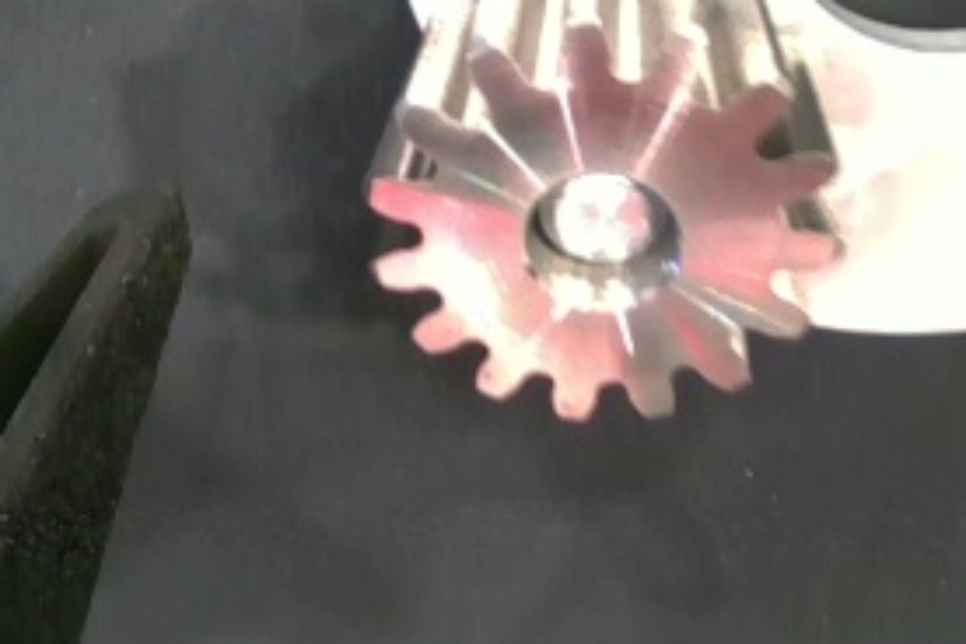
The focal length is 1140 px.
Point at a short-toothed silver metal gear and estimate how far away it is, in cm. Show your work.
Pixel: (596, 194)
Edge pixels: (416, 229), (819, 137)
Apparent span = √((819 − 416)² + (229 − 137)²) = 413 px
True span ≈ 4.1 cm
Depth = focal length × true span ÷ apparent span = 1140 × 4.1 ÷ 413 = 11.3 cm
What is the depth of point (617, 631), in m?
0.215
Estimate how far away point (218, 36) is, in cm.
15.2
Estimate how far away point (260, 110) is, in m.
0.158
